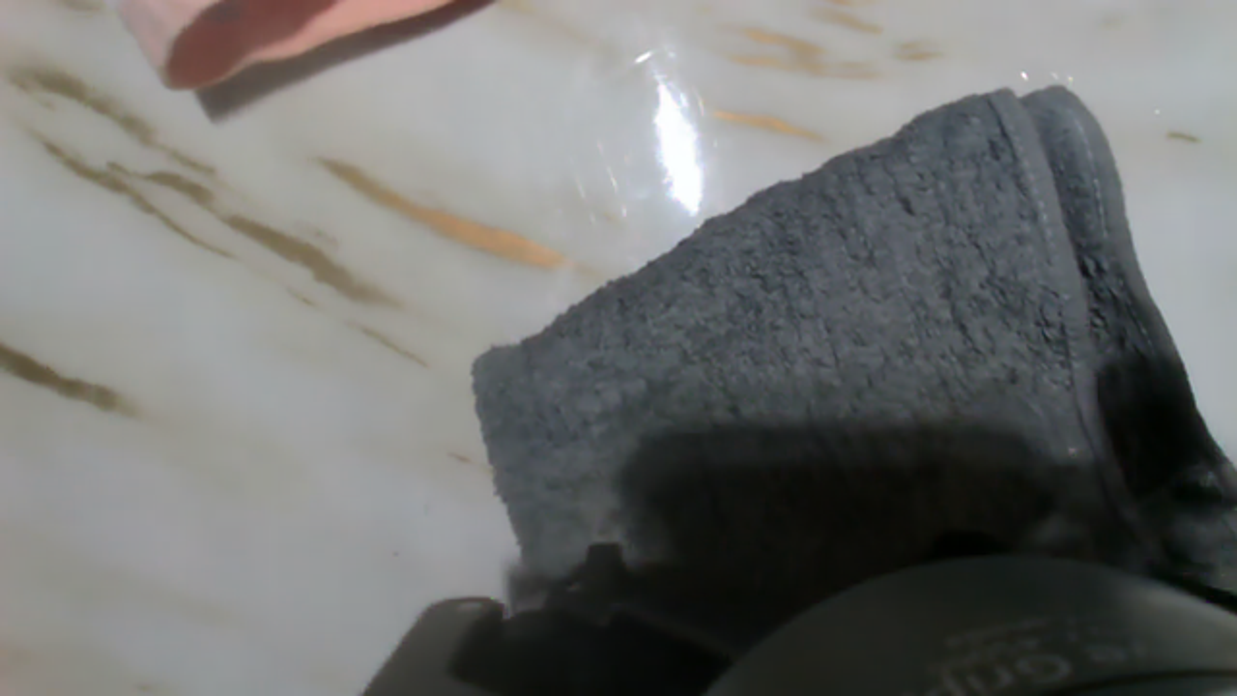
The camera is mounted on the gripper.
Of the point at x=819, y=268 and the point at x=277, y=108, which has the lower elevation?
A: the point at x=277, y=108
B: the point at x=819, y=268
A
